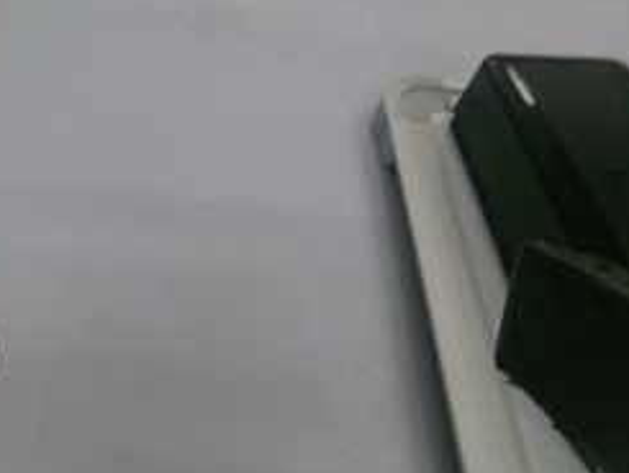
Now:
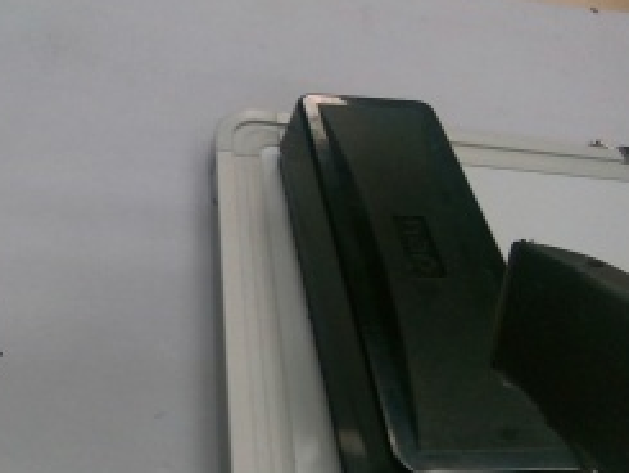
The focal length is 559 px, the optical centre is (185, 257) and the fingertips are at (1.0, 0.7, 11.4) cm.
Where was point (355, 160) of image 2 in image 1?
[556, 116]
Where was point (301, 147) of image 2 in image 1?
[489, 107]
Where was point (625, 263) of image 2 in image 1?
out of view
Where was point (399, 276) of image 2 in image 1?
[627, 229]
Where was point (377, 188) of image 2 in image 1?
[585, 144]
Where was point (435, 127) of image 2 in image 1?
out of view
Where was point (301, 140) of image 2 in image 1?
[489, 99]
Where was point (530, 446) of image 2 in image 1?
out of view
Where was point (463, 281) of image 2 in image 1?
out of view
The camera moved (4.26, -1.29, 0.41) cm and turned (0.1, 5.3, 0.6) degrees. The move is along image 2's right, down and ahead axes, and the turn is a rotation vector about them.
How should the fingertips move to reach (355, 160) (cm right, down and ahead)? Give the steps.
In image 1: (556, 116)
Lens distortion: small
Without the rotation = (556, 116) rotated by (-0.1, -5.3, -0.6) degrees = (484, 121)
Disparity in x = 484 - 355 = 129 px
Pixels from centre = 484 - 185 = 299 px
Depth = (focal length * move right - pixels from centre * move ahead) / disparity = (559 * 4.26 - 299 * 0.41) / 129 = (2381.34 - 122.59) / 129 = 2258.75 / 129 = 17.5 cm
Right of the camera = (x - centre x) * depth / focal length = (355 - 185) * 17.5 / 559 = 5.3 cm
Down from the camera = (y - centre y) * depth / focal length = (160 - 257) * 17.5 / 559 = -3.0 cm
From the fingertips = (right, down, depth) - fingertips = (5.3, -3.0, 17.5) - (1.0, 0.7, 11.4) = (4.3, -3.7, 6.1) cm
Between the fingers? no
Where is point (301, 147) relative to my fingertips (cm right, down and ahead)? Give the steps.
In image 1: (489, 107)
Lens distortion: small
Without the rotation = (489, 107) rotated by (-0.1, -5.3, -0.6) degrees = (423, 112)
Disparity in x = 423 - 301 = 122 px
Pixels from centre = 423 - 185 = 238 px
Depth = (focal length * move right - pixels from centre * move ahead) / disparity = (559 * 4.26 - 238 * 0.41) / 122 = (2381.34 - 97.58) / 122 = 2283.76 / 122 = 18.7 cm
Right of the camera = (x - centre x) * depth / focal length = (301 - 185) * 18.7 / 559 = 3.9 cm
Down from the camera = (y - centre y) * depth / focal length = (147 - 257) * 18.7 / 559 = -3.7 cm
From the fingertips = (right, down, depth) - fingertips = (3.9, -3.7, 18.7) - (1.0, 0.7, 11.4) = (2.9, -4.4, 7.3) cm
Between the fingers? no
